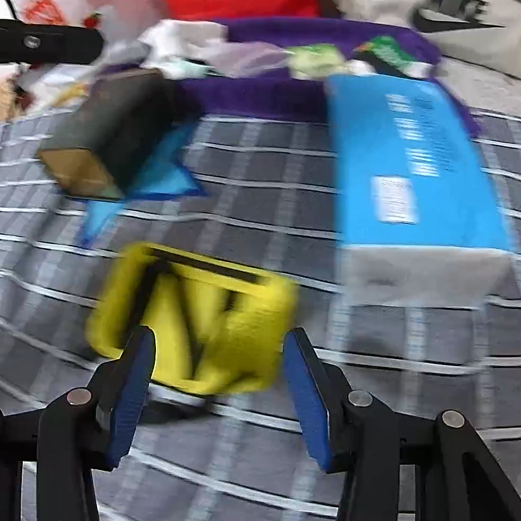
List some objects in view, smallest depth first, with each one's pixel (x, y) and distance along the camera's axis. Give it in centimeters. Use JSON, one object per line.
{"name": "blue and white box", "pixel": [419, 220], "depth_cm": 12.0}
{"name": "yellow pouch", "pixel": [218, 326], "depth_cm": 16.1}
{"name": "black cardboard box", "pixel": [97, 149], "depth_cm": 22.0}
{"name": "green snack packet", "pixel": [318, 61], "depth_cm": 26.4}
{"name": "green snack packet", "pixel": [385, 48], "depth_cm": 28.1}

